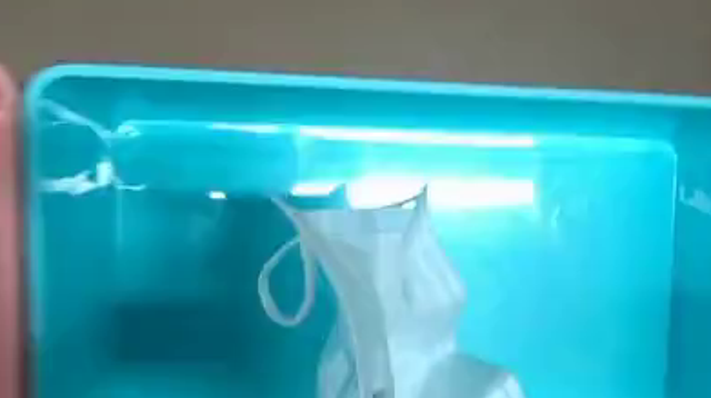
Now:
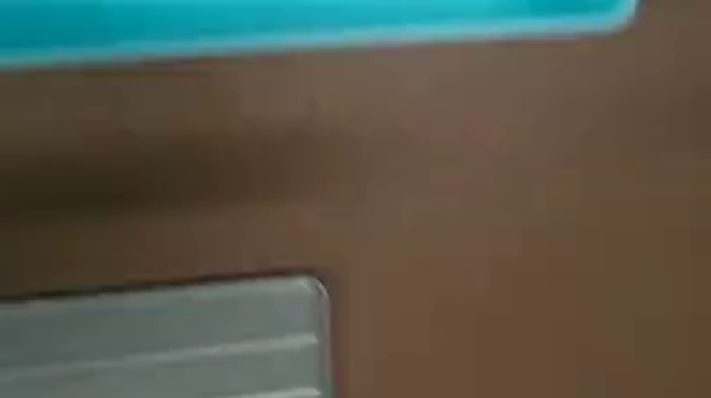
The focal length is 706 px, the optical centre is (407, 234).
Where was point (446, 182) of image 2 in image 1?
out of view
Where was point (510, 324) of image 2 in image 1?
out of view
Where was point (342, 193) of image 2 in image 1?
out of view
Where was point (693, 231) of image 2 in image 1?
out of view
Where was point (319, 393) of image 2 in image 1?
out of view
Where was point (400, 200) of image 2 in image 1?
out of view
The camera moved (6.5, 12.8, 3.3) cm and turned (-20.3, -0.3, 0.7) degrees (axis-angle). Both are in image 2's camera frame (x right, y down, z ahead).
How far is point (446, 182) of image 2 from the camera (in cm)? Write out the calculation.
Match in image 1: out of view, so can't triangulate
Depth ≈ 43.8 cm
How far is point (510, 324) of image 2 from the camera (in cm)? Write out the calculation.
Match in image 1: out of view, so can't triangulate
Depth ≈ 49.5 cm
